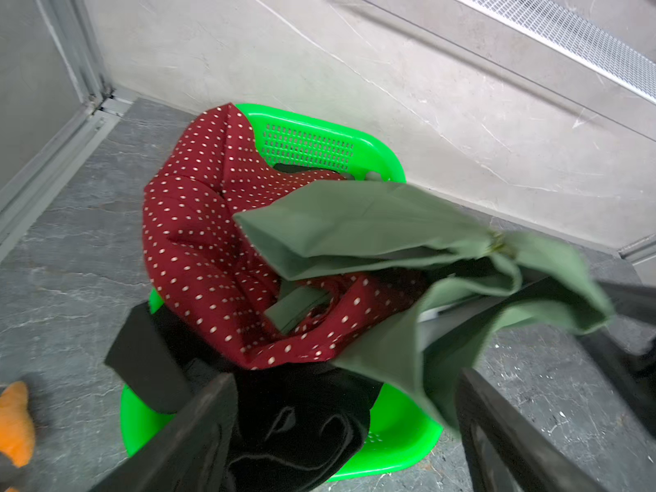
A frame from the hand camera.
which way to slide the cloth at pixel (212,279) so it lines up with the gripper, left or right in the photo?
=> Right
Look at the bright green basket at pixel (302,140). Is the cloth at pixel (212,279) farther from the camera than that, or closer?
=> Closer
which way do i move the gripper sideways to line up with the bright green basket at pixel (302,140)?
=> Left
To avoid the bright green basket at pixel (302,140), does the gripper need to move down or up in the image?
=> Down
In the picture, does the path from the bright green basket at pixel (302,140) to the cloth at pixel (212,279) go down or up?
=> Down
